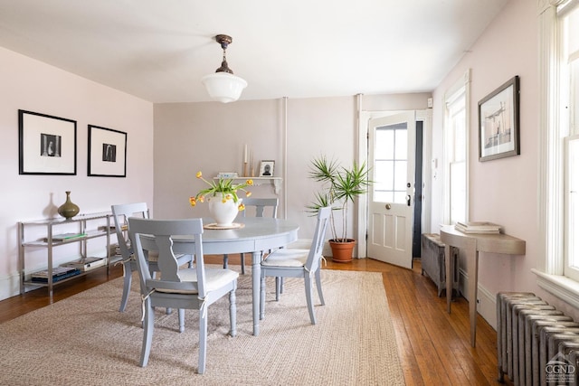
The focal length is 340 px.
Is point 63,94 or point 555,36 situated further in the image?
point 63,94

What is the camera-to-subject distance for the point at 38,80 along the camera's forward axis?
362 centimetres

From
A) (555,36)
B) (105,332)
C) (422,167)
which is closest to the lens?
(555,36)

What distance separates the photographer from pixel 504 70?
2.49 metres

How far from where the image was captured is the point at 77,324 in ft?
8.71

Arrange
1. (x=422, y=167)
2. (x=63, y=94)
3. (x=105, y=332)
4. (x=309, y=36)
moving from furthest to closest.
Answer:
(x=422, y=167) → (x=63, y=94) → (x=309, y=36) → (x=105, y=332)

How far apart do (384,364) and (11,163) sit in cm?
384

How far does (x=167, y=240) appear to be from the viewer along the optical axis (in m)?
1.94

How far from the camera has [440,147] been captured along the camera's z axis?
4.23 meters

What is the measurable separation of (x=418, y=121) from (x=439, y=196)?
59.7 inches

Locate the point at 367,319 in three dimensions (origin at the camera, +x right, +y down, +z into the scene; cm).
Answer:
(64, 104, 276)

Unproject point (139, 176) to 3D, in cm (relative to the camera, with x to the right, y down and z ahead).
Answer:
(-240, -26, 539)

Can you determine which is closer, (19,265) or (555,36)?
(555,36)

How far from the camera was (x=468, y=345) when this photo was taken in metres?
2.33

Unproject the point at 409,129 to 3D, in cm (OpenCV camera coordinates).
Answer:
(160, -84, 447)

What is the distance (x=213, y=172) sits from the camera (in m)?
5.50

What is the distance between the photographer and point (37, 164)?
360 cm

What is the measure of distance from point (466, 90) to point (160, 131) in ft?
15.0

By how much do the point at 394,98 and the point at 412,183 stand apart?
4.41ft

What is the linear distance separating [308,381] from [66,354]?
1.59 meters

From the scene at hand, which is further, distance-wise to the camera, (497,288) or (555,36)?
(497,288)

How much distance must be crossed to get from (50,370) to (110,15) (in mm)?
2523

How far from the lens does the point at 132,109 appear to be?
204 inches
